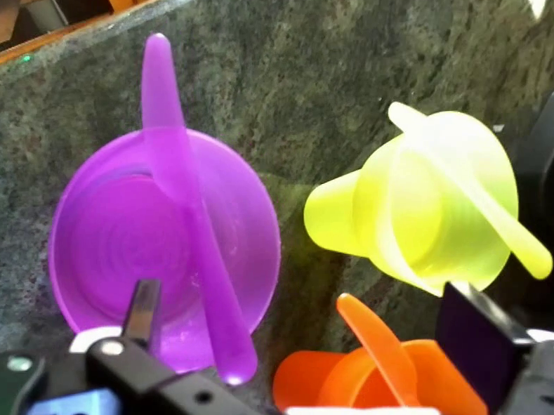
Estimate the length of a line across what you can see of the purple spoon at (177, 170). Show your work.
Real span ≈ 16.4 cm
Endpoints: (144, 51), (237, 384)
Span in the image = √((237 - 144)² + (384 - 51)²) = 346 px
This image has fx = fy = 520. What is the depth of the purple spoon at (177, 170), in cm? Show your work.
Depth = focal length × real span / span in the image = 520 × 16.4 / 346 = 24.6 cm
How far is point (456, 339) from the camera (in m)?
0.149
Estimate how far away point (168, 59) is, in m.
0.239
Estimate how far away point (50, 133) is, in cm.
34.9
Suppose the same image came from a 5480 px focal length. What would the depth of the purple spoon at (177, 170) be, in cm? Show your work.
Depth = focal length × real span / span in the image = 5480 × 16.4 / 346 = 259.7 cm
